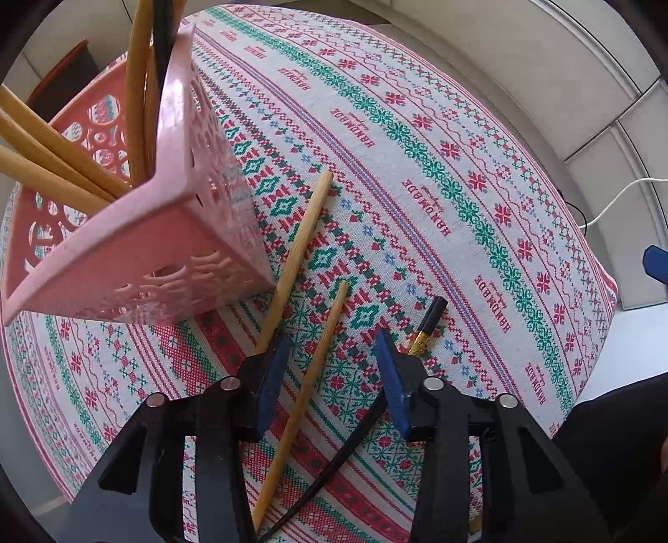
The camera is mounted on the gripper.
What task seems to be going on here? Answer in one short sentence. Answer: Loose chopsticks seem to be getting picked up and put into a basket.
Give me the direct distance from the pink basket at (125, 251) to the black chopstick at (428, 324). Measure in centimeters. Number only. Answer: 12.5
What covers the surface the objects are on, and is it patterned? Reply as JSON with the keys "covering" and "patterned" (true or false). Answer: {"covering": "cloth", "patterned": true}
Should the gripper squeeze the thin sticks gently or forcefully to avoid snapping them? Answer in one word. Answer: Gently
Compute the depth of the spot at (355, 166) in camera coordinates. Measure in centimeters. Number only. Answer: 14.2
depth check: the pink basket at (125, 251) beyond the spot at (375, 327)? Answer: Nope
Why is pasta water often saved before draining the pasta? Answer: Its starch helps thicken sauce
